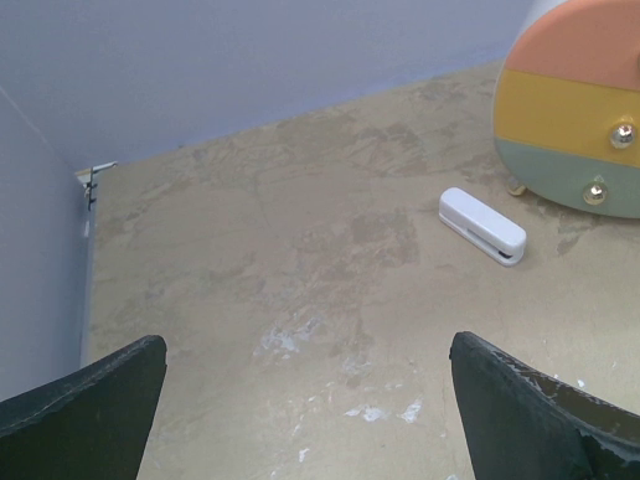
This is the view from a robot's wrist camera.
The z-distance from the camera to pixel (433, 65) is 0.721 m.
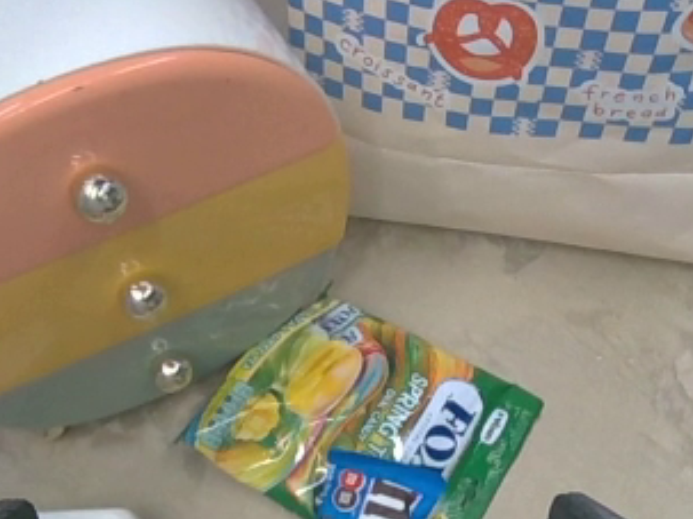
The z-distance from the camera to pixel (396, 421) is 0.492 m.
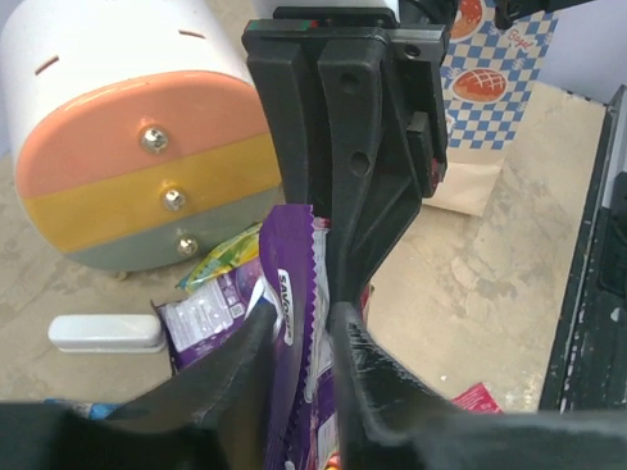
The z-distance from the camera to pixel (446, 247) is 0.599 m.
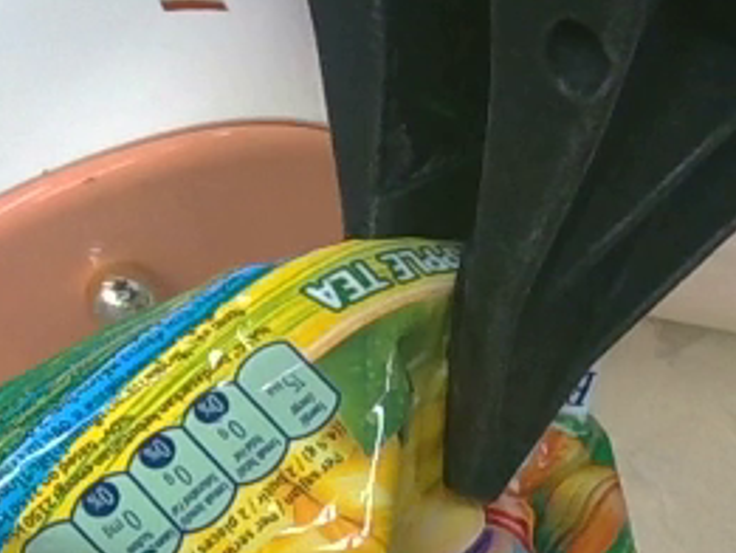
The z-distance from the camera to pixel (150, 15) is 0.365 m.
